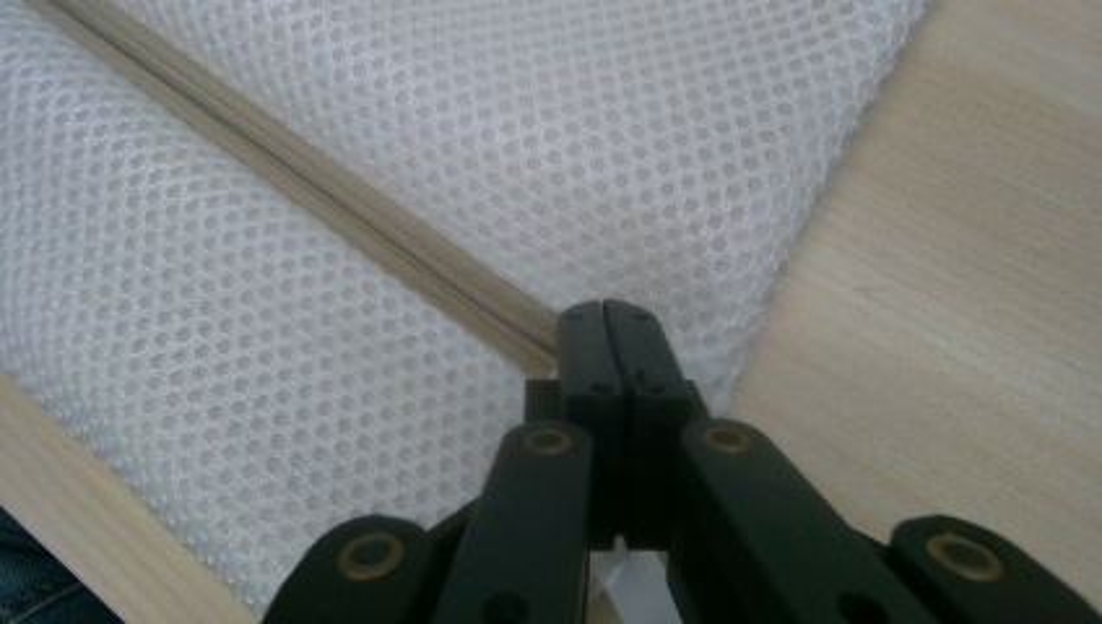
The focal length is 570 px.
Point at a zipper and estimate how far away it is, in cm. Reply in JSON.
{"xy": [391, 237], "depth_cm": 10.7}
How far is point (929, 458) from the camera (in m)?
0.105
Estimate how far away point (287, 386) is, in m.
0.101
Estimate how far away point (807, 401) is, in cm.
10.9
